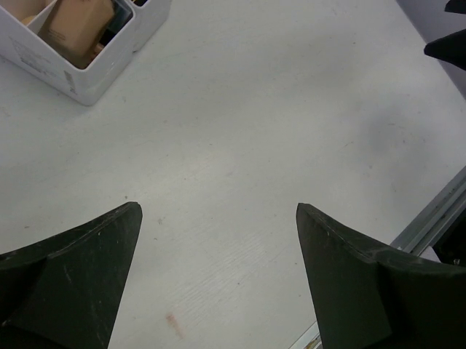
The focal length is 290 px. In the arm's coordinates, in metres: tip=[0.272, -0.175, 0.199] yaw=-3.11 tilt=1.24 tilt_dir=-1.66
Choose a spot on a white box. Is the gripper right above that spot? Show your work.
White box: pixel (22, 46)
Going straight down, the gripper lands at: (165, 243)
Gap right in the image ≈ -0.153 m
Gap up in the image ≈ 0.164 m
Image right, in the arm's axes = (cos(yaw), sin(yaw)) = (cos(-3.11), sin(-3.11)) = (-1.000, -0.032)
Image up, in the arm's axes = (-sin(yaw), cos(yaw)) = (0.032, -1.000)
Move = gap right · image right + gap up · image up = -0.153 · (-1.000, -0.032) + 0.164 · (0.032, -1.000) = (0.158, -0.159) m
Target = tip + move = (0.272, -0.175) + (0.158, -0.159) = (0.430, -0.334) m
Length of the move = √(0.158² + (-0.159)²) = 0.224 m
Lined up (within 0.02 m)? 0.224 ≥ 0.02, so no
